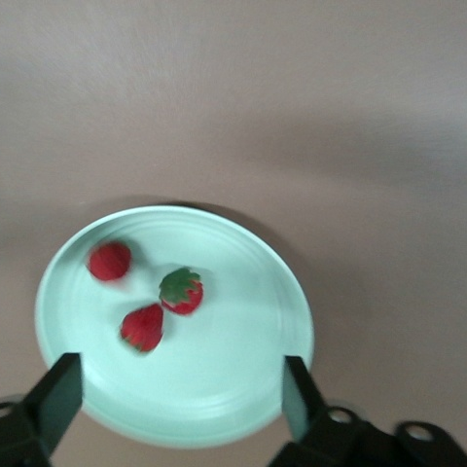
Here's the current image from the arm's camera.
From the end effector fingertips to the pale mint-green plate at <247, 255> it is 11.6 cm.
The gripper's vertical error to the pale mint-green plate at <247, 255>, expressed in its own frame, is 4.1 cm up.
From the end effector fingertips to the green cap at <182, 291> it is 9.3 cm.
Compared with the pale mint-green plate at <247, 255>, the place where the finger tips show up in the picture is lower.
